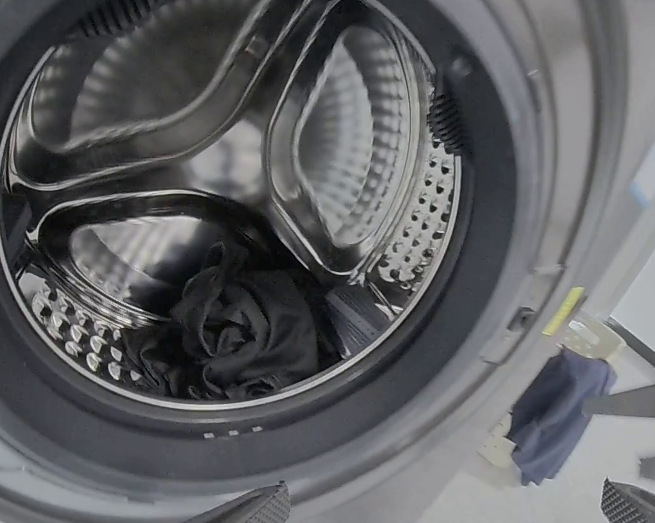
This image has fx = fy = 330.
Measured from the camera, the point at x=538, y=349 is 26.3 cm away.
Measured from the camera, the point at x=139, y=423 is 22.1 cm away.
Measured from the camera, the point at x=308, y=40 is 34.8 cm away.
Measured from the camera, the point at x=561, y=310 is 24.2 cm away.
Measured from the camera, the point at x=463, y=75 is 13.7 cm away.
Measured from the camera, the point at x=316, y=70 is 37.1 cm away.
